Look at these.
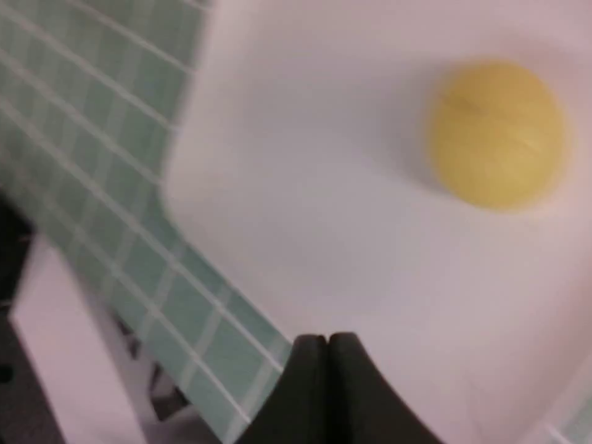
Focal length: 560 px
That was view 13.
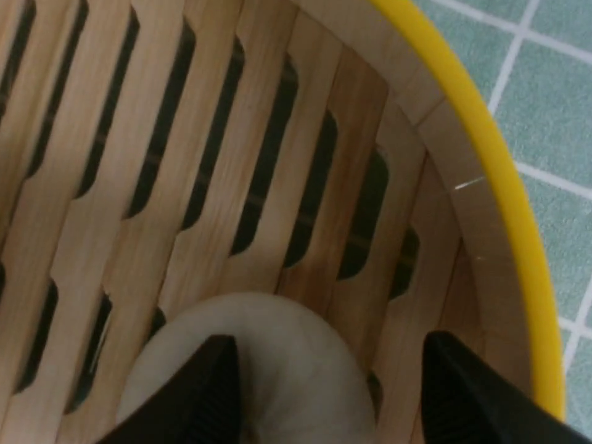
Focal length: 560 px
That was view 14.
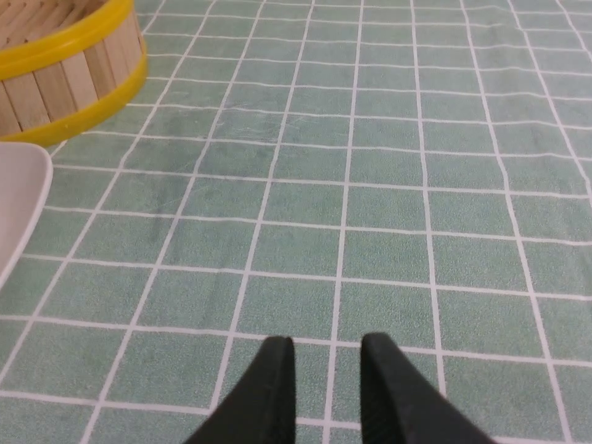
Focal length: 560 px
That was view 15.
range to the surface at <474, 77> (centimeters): 44.4
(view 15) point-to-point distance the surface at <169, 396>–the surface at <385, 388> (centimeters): 17.3
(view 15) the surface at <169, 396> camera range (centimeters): 24.2
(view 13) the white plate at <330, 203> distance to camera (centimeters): 31.7
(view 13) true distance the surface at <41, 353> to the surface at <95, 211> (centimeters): 14.8
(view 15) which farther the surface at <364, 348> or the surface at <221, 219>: surface at <221, 219>
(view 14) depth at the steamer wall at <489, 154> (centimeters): 10.6
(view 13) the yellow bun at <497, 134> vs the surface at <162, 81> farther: surface at <162, 81>
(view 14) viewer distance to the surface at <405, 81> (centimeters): 13.6
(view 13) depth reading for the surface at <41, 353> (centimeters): 50.5
